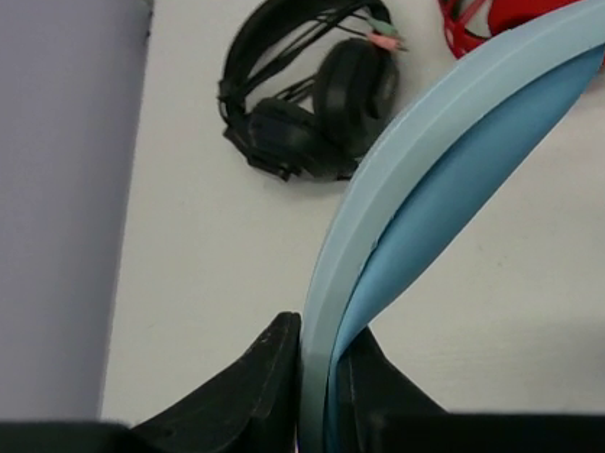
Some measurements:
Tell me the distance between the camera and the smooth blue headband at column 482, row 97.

The smooth blue headband at column 482, row 97 sits about 4.1 inches away.

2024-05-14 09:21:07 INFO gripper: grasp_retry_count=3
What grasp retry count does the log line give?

3 retries

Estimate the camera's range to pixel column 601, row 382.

I'd say 12.7 inches.

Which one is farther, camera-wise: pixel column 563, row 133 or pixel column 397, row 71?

That's pixel column 397, row 71.

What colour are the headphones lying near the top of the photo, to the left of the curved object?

The headphones are black.

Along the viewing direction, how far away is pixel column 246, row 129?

Approximately 18.8 inches.

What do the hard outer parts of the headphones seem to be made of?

Plastic, by the look of it.

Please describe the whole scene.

A dark gripper at the bottom of the view holds a curved, light blue object that sweeps up to the right. Behind it, a pair of black headphones and part of something red lie on a pale surface. A greyish-purple area runs down the left side.

